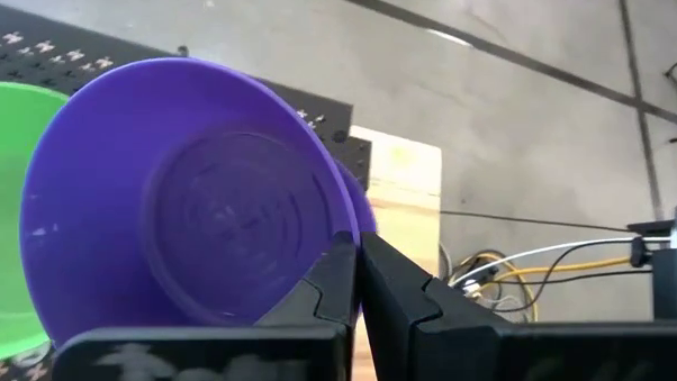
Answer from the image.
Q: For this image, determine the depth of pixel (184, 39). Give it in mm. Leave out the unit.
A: 1299
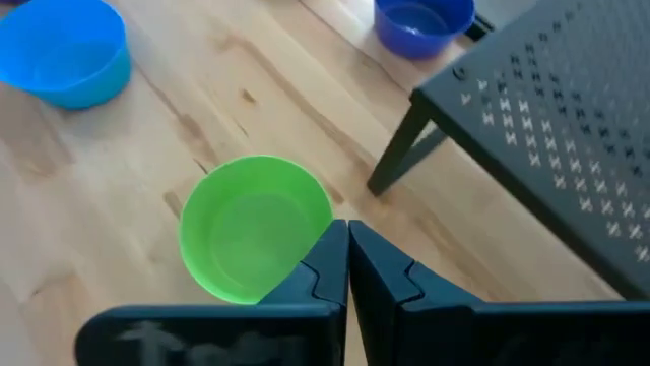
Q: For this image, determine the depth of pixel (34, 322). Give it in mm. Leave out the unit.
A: 256
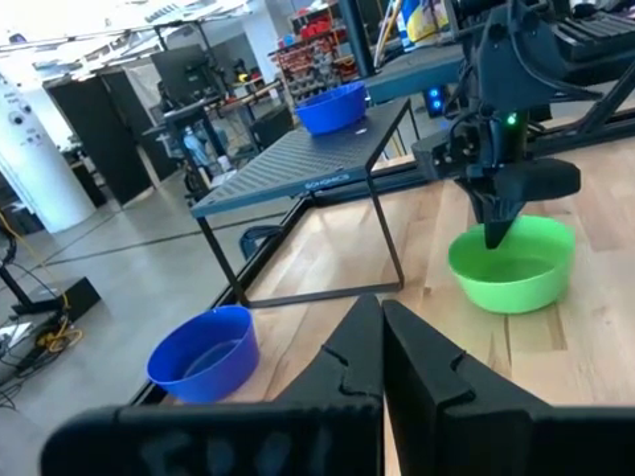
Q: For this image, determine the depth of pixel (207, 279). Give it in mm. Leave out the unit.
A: 2940
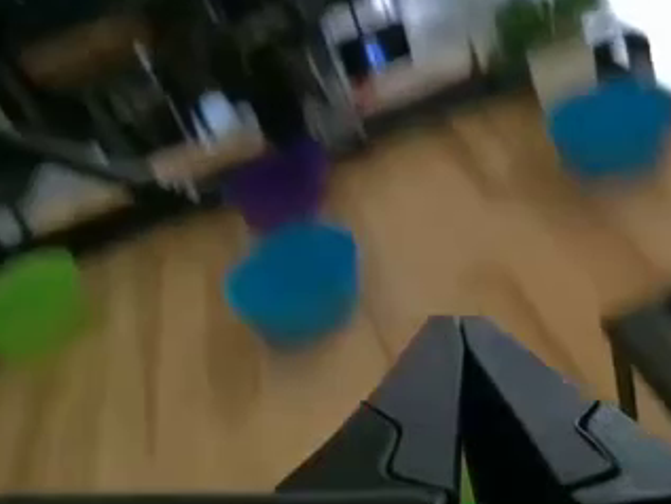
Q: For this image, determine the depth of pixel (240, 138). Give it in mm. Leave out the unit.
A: 872
